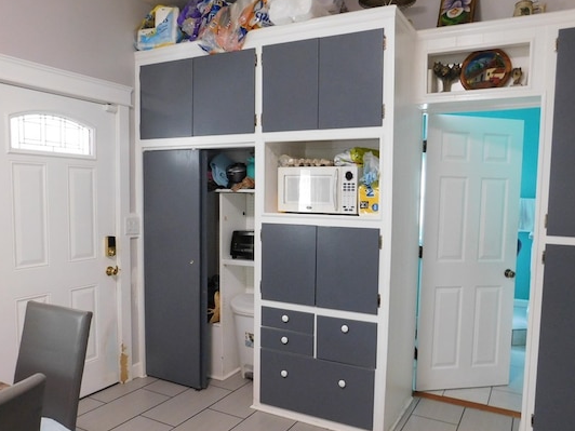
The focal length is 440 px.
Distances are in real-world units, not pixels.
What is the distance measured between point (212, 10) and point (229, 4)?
0.13 m

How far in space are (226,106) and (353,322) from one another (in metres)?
1.60

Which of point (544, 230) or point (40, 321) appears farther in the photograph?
point (544, 230)

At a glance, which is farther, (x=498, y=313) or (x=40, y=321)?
(x=498, y=313)

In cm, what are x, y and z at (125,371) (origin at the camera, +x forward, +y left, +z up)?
(326, 120, -116)

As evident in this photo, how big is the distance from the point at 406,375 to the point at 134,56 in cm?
296

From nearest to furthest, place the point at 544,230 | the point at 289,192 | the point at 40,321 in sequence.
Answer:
1. the point at 40,321
2. the point at 544,230
3. the point at 289,192

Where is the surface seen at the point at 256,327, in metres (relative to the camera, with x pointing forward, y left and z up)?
(2.84, 0.20, -0.74)

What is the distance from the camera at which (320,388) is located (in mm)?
2623

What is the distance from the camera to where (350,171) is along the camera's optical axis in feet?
8.38

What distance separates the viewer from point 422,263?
2.99 m

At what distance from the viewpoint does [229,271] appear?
335cm

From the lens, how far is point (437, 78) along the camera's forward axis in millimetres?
2752

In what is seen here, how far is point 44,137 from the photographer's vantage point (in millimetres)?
2772

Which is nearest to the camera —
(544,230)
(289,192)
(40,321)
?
(40,321)

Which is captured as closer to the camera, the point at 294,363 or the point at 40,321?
the point at 40,321

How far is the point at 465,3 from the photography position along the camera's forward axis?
2635mm

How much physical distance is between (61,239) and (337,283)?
70.7 inches

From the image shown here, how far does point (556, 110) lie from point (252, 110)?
1727 mm

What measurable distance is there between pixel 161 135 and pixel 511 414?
3.02 meters

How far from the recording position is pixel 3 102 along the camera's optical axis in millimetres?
2558

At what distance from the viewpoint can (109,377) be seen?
318cm

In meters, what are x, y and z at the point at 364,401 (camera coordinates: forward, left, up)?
(2.48, -0.45, -1.08)
